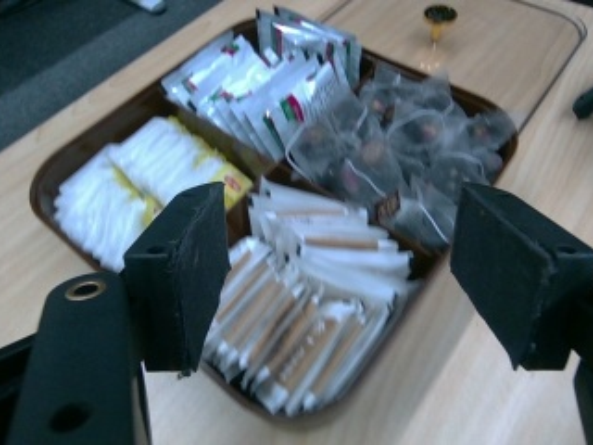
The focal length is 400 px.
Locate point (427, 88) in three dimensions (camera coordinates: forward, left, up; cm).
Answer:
(27.5, -9.1, 9.3)

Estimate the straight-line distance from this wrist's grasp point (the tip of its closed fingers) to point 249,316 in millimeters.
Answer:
125

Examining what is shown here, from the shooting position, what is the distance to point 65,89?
1439mm

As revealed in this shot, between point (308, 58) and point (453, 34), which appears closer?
point (308, 58)

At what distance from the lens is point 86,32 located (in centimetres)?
162.1

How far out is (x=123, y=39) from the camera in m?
1.573

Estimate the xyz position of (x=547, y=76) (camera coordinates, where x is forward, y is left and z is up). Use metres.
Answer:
(0.375, -0.242, 0.140)

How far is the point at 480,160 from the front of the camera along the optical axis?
0.254 m

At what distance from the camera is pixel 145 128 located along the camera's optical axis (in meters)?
0.319

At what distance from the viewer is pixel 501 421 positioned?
0.227 meters

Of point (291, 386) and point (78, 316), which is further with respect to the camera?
point (291, 386)

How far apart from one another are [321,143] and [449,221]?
9.5 cm

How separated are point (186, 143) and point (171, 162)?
0.021 m

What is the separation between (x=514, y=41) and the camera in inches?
15.99

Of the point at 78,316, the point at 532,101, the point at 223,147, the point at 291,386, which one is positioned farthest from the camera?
the point at 532,101

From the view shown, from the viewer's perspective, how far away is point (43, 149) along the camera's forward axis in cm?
38.0

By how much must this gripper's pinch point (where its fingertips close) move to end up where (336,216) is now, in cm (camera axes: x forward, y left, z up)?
(13.6, -1.0, 0.6)

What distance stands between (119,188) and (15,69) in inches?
63.67

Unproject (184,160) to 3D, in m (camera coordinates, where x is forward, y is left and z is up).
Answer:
(0.302, 0.083, 0.046)

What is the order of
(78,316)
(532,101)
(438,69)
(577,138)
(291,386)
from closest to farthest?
(78,316), (291,386), (577,138), (532,101), (438,69)

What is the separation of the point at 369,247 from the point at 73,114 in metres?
0.334

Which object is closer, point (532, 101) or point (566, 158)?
point (566, 158)

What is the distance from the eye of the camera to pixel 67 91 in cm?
143.0

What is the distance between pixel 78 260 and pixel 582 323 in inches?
12.78

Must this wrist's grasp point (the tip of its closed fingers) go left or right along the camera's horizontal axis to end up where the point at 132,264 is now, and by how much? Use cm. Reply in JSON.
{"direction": "left", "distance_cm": 4.4}

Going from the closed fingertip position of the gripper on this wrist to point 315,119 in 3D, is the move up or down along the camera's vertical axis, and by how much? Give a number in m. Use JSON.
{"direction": "up", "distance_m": 0.078}

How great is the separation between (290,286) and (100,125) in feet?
0.632
